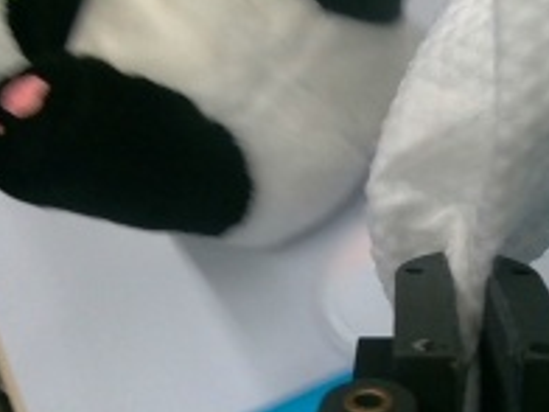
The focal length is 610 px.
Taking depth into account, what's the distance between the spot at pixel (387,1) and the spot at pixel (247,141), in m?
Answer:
Approximately 0.072 m
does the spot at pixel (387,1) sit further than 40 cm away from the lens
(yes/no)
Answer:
No
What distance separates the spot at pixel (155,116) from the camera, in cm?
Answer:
Approximately 19.8 cm
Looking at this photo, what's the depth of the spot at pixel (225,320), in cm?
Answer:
Approximately 25.6 cm
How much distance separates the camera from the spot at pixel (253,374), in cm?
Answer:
Approximately 23.8 cm
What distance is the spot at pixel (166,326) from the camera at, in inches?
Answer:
Approximately 10.4 in
